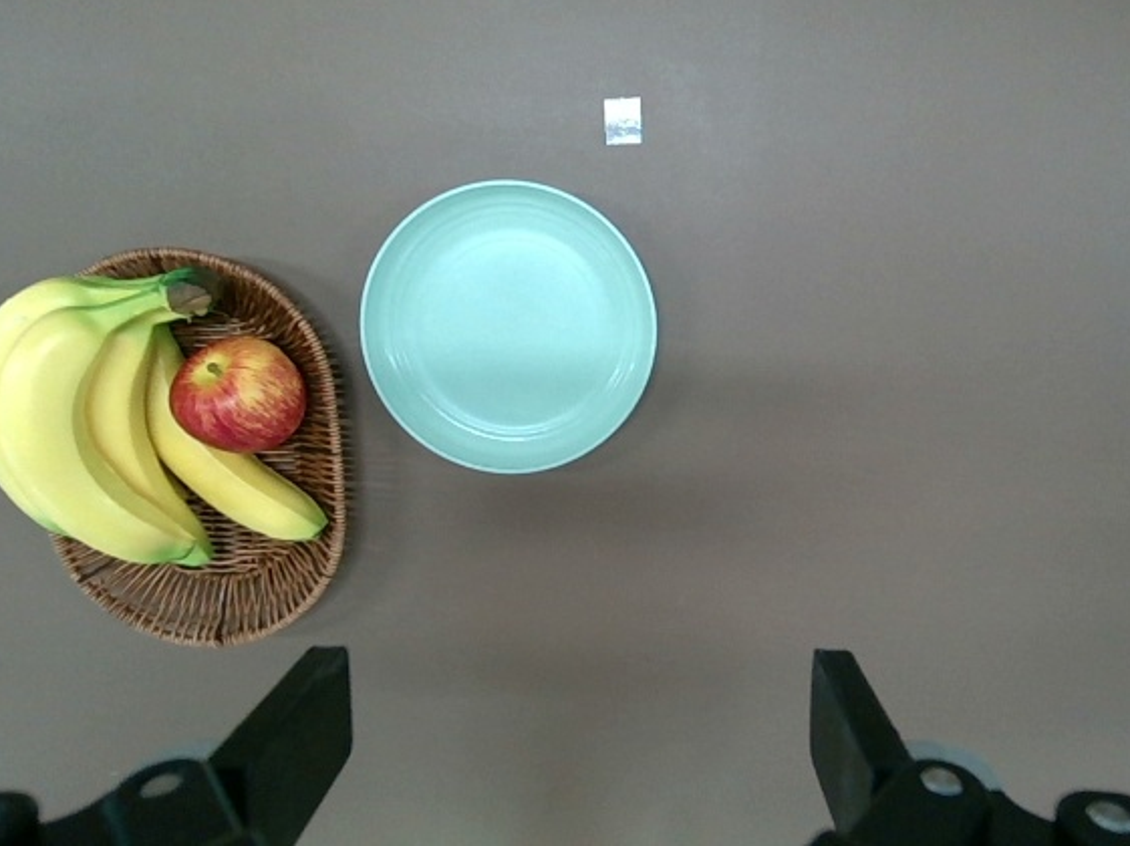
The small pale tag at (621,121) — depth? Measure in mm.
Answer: 523 mm
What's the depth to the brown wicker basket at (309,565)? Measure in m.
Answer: 0.549 m
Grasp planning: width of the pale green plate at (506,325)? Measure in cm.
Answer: 19.9 cm
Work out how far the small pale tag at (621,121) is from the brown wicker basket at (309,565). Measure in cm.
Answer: 37.7 cm
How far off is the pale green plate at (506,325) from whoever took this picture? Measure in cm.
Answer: 53.9 cm
